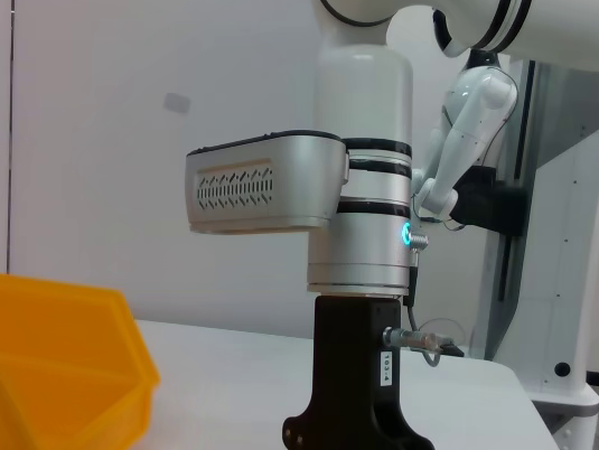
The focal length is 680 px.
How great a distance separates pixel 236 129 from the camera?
812mm

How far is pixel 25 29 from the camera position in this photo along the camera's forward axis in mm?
797

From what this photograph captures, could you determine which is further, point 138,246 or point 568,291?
point 568,291

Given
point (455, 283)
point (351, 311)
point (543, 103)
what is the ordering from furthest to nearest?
point (455, 283) > point (543, 103) > point (351, 311)

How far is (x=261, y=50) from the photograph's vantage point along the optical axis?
798 millimetres

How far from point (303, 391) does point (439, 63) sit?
6.898 ft

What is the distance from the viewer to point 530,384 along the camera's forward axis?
2.04 metres

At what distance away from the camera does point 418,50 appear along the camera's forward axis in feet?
8.30

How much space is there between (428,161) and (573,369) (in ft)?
2.48

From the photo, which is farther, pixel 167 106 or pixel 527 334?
pixel 527 334

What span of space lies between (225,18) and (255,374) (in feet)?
1.34

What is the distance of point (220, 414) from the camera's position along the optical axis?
0.58 meters

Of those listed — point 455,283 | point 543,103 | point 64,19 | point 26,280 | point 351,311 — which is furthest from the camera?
point 455,283

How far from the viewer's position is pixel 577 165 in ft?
6.39

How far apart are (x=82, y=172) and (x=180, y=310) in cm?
20.6

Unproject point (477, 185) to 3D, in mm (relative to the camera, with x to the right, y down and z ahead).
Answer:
(520, -117, 2017)

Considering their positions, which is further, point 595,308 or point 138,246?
point 595,308

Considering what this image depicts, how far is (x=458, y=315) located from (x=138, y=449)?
219.5cm

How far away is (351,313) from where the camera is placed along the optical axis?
0.36 meters

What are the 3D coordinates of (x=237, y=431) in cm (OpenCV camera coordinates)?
(-5.0, 16.7, 55.3)

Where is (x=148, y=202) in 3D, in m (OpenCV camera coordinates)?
(-0.184, -0.028, 0.826)

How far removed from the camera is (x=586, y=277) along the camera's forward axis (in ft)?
6.50

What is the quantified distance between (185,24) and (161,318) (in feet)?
1.17
